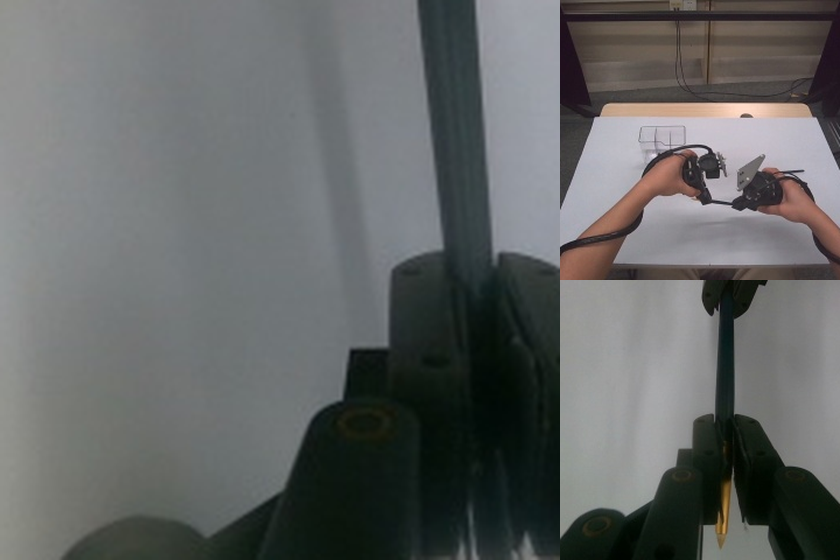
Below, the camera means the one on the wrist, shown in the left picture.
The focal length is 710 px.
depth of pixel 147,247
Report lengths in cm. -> 17.1 centimetres
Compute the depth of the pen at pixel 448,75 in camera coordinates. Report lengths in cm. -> 8.0 centimetres
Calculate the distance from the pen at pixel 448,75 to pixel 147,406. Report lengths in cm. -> 10.9 centimetres
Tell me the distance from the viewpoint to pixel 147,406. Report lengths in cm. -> 16.3 centimetres
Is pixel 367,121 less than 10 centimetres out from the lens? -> No
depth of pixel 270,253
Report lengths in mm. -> 166 millimetres
